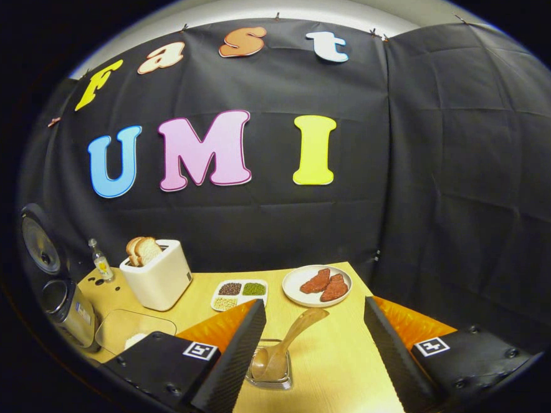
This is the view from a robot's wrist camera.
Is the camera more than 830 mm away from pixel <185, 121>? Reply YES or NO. NO
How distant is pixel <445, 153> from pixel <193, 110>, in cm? Straight line: 100.7 cm.
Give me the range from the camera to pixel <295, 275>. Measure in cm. It's roughly 60.3 cm from the lens.
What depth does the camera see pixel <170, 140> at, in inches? About 25.6 in.
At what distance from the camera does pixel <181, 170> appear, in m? I'd estimate 0.687 m.
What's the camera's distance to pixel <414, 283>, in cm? Depth: 68.4 cm.
